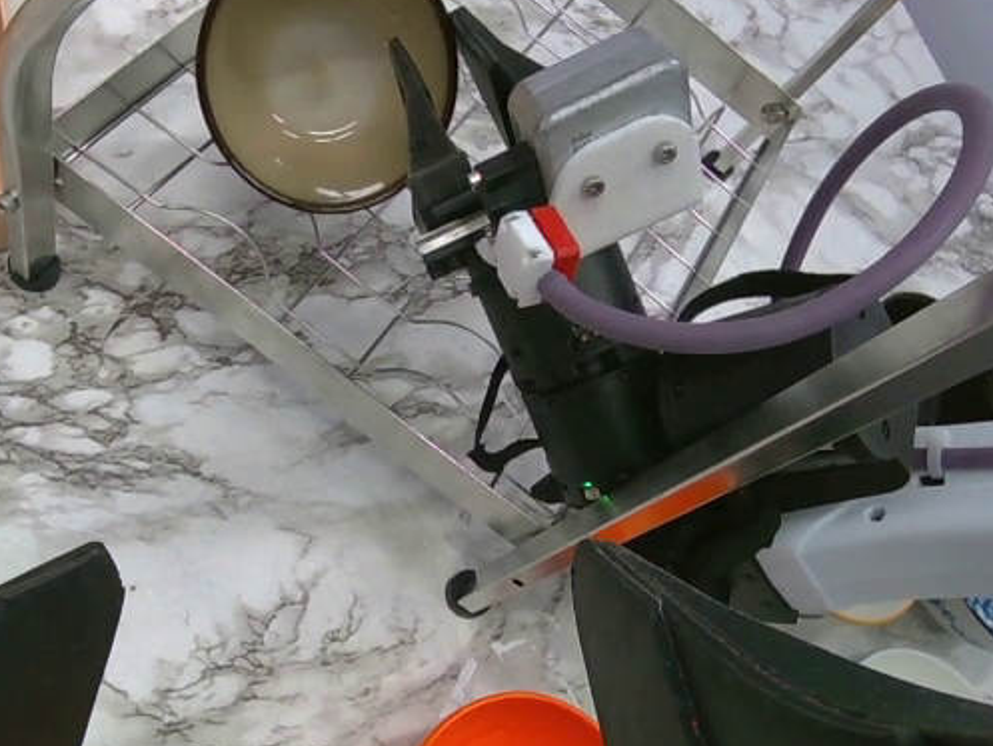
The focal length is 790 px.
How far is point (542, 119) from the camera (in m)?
0.20
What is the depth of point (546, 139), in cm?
20.2
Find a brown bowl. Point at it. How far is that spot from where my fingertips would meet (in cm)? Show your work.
Where the fingertips would meet: at (345, 558), depth ≈ 14.9 cm
Brown bowl: at (298, 89), depth ≈ 34.1 cm
Forward = object depth − fingertip depth = 34.1 − 14.9 = 19.2 cm
Right of the fingertips ≈ -3.0 cm
Down from the fingertips ≈ -18.1 cm
Distance = √(forward² + right² + down²) = √(19.2² + (-3.0)² + (-18.1)²) = 26.6 cm
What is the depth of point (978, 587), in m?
0.26
